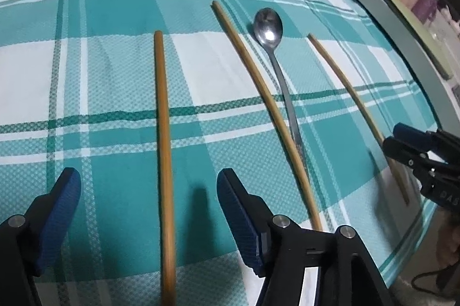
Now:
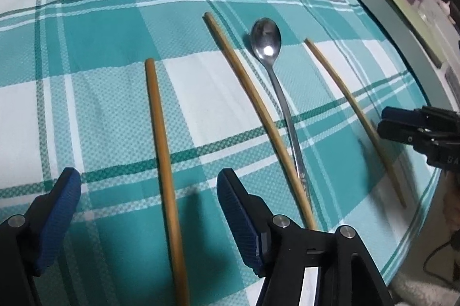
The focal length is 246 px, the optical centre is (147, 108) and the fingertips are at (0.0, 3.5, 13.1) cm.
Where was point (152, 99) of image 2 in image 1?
[158, 62]
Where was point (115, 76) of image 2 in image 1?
[126, 43]
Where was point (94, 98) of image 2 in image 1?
[105, 56]
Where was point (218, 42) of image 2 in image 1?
[223, 25]
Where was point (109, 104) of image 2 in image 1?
[118, 62]
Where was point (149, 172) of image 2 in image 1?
[148, 121]
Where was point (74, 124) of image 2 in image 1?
[85, 75]
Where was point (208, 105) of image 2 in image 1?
[209, 73]
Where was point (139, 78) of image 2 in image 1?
[148, 46]
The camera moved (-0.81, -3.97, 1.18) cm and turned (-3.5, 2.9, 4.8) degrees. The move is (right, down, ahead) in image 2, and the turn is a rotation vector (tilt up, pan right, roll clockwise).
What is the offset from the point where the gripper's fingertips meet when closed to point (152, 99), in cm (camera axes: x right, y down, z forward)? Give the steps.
Same point in image 1: (158, 62)
Lens distortion: small
With the camera's turn undone = (158, 62) rotated by (3.5, -2.9, -4.8) degrees = (141, 46)
Shift in y = 46 − 99 = -53 px
Pixels from centre = 46 − 108 = -62 px
Depth = (focal length × move down − pixels from centre × move ahead) ÷ shift = (246 × (-3.97) − (-62) × 1.18) ÷ (-53) = (-976.62 − (-73.16)) ÷ (-53) = -903.46 ÷ (-53) = 17.0 cm
Right of the camera = (x − centre x) × depth ÷ focal length = (152 − 147) × 17.0 ÷ 246 = 0.3 cm
Down from the camera = (y − centre y) × depth ÷ focal length = (99 − 108) × 17.0 ÷ 246 = -0.6 cm
From the fingertips = (right, down, depth) − fingertips = (0.3, -0.6, 17.0) − (0.0, 3.5, 13.1) = (0.3, -4.1, 3.9) cm
Between the fingers? no
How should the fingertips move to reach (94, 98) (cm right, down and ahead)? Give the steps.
Same point in image 1: (105, 56)
Lens distortion: small
With the camera's turn undone = (105, 56) rotated by (3.5, -2.9, -4.8) degrees = (86, 44)
Shift in y = 44 − 98 = -54 px
Pixels from centre = 44 − 108 = -64 px
Depth = (focal length × move down − pixels from centre × move ahead) ÷ shift = (246 × (-3.97) − (-64) × 1.18) ÷ (-54) = (-976.62 − (-75.52)) ÷ (-54) = -901.1 ÷ (-54) = 16.7 cm
Right of the camera = (x − centre x) × depth ÷ focal length = (94 − 147) × 16.7 ÷ 246 = -3.6 cm
Down from the camera = (y − centre y) × depth ÷ focal length = (98 − 108) × 16.7 ÷ 246 = -0.7 cm
From the fingertips = (right, down, depth) − fingertips = (-3.6, -0.7, 16.7) − (0.0, 3.5, 13.1) = (-3.6, -4.2, 3.6) cm
Between the fingers? no
